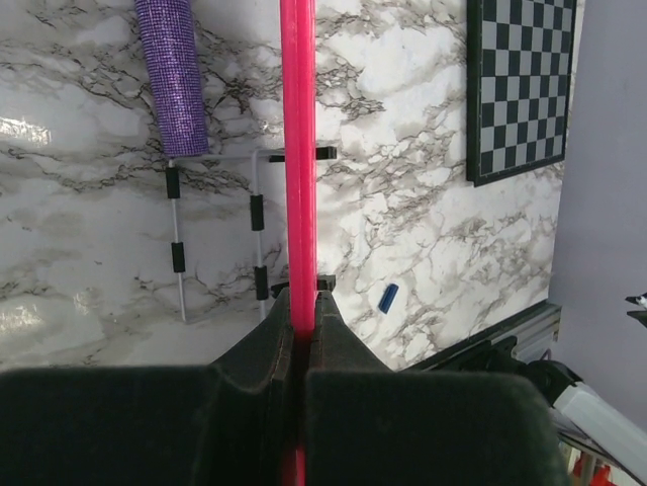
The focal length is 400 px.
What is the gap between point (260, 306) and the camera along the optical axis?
413mm

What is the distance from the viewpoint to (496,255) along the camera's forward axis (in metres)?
0.72

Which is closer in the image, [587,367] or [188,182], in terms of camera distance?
[188,182]

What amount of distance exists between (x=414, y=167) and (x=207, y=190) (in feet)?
0.96

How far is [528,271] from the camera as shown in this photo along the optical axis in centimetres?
81.8

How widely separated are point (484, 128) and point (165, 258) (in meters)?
0.49

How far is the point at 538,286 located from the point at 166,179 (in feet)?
2.66

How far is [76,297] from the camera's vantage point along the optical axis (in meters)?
0.32

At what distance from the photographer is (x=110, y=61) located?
0.988 feet

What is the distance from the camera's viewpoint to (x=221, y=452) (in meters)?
0.04

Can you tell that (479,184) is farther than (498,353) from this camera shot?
No

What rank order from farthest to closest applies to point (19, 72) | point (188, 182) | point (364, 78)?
1. point (364, 78)
2. point (188, 182)
3. point (19, 72)

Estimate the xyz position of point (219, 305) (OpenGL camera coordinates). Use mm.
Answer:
(-107, -57, -396)

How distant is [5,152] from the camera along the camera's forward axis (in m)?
0.27

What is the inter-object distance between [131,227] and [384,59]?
343 mm

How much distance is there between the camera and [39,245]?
0.966ft

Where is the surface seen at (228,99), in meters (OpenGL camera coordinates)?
(-0.090, 0.136, -0.364)
